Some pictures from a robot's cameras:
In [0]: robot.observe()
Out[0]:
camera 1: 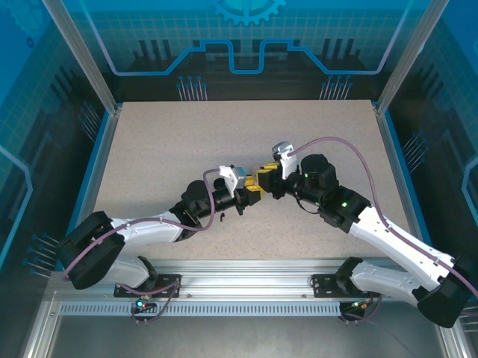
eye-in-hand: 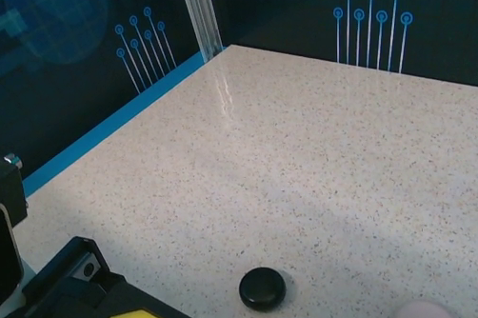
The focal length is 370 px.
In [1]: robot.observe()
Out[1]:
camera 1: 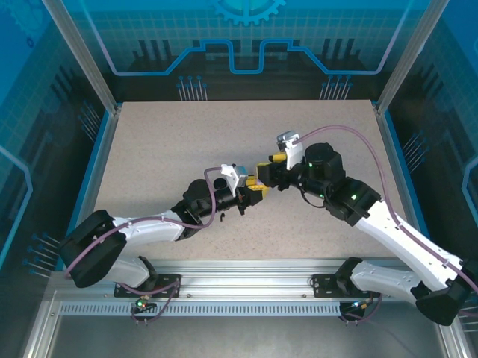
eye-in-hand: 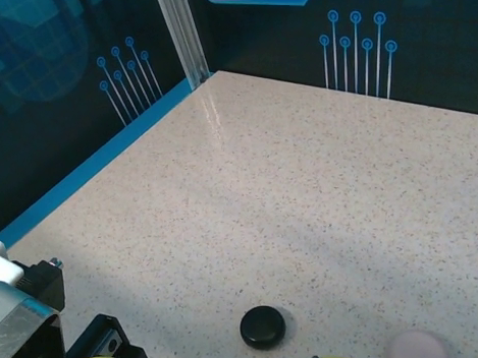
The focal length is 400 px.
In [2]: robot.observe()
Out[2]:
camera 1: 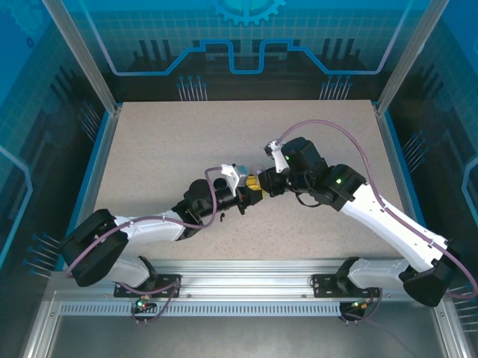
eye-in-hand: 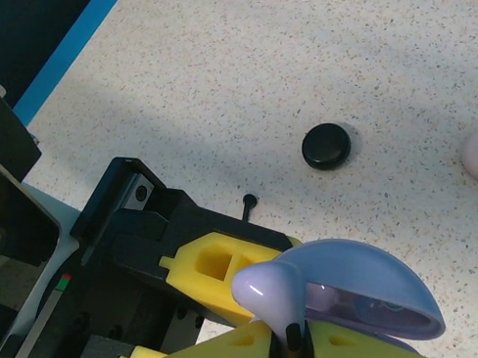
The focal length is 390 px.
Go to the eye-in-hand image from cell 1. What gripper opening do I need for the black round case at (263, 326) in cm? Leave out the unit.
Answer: 4.8
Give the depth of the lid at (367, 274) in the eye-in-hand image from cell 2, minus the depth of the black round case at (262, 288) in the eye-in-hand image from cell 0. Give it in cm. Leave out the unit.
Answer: -29.3
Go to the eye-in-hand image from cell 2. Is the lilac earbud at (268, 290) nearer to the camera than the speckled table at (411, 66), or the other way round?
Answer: lilac earbud
